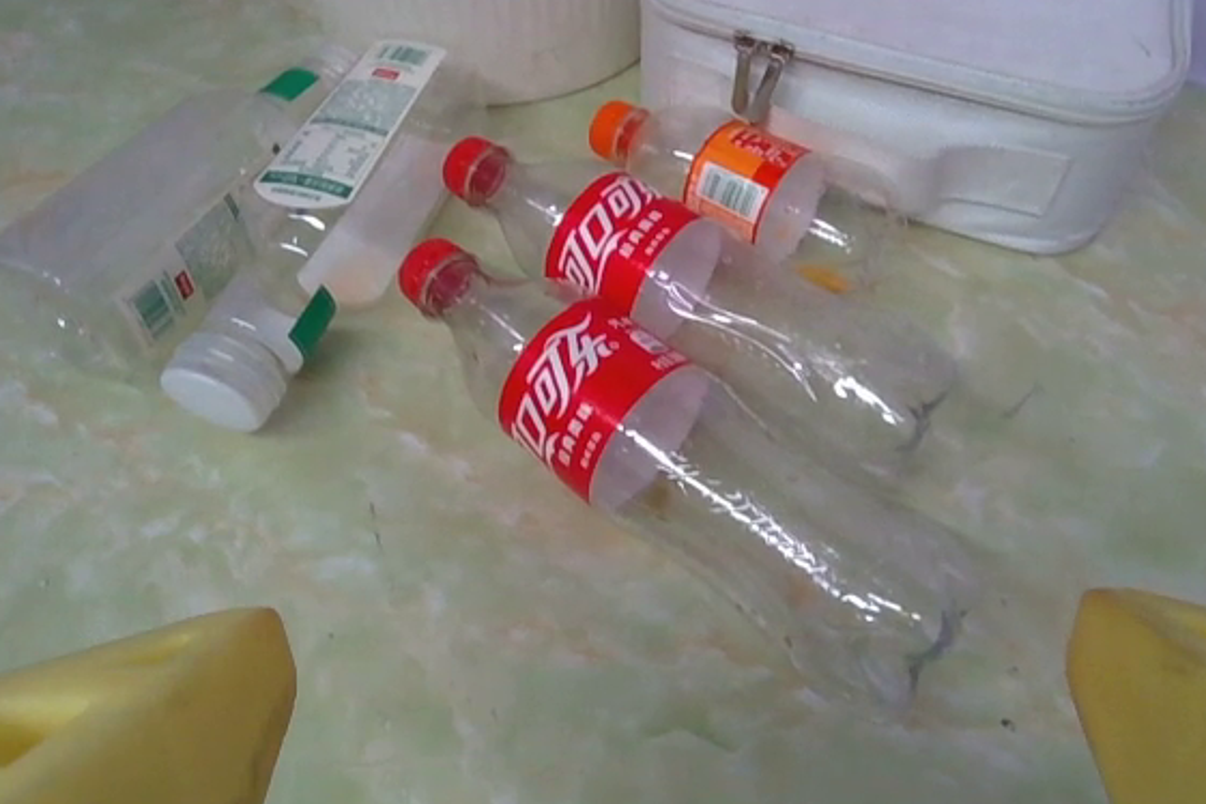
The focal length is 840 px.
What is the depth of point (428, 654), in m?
0.275
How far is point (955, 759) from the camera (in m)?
0.258
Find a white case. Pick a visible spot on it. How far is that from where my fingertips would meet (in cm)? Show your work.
Where the fingertips would meet: pixel (679, 641), depth ≈ 9.3 cm
White case: pixel (989, 41), depth ≈ 37.0 cm
Forward = object depth − fingertip depth = 37.0 − 9.3 = 27.7 cm
Right of the fingertips ≈ 14.3 cm
Down from the fingertips ≈ -15.7 cm
Straight-line distance = √(forward² + right² + down²) = √(27.7² + 14.3² + (-15.7)²) = 34.9 cm
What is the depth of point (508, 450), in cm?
32.9
